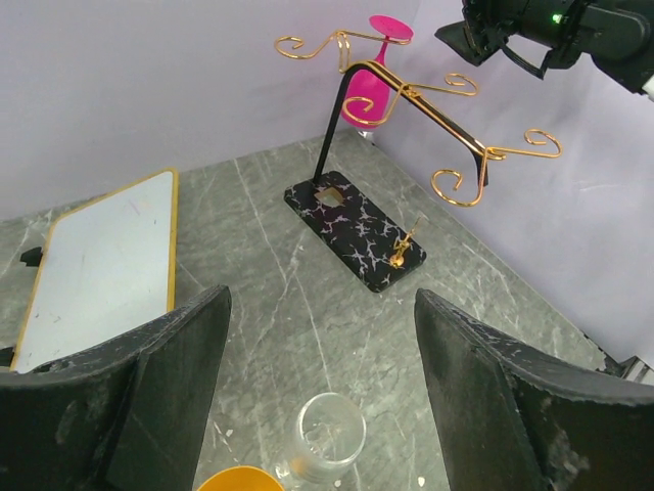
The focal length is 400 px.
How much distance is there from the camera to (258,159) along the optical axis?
81.5cm

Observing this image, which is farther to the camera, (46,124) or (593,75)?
(593,75)

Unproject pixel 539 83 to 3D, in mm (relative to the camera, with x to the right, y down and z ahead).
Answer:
(356, -275, 661)

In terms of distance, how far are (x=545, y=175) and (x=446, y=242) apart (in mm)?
210

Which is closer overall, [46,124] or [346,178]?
[46,124]

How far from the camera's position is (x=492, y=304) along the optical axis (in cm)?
70.6

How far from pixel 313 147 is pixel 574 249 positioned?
55.1 centimetres

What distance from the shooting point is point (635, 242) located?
2.078 feet

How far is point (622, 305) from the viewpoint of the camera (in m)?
0.681

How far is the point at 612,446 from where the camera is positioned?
49 millimetres

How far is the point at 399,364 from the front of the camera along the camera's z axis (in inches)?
23.09

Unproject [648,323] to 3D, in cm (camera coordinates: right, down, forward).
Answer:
(53.9, 12.6, 66.1)

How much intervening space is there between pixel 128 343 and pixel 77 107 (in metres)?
0.583

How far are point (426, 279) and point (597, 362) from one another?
1.054 ft

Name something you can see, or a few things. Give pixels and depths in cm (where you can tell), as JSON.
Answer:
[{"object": "clear glass", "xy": [329, 437]}, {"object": "rack", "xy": [409, 97], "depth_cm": 53.8}]

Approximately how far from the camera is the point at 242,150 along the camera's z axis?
2.624ft

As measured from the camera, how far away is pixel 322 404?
0.367m

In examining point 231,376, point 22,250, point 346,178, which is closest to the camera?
point 231,376
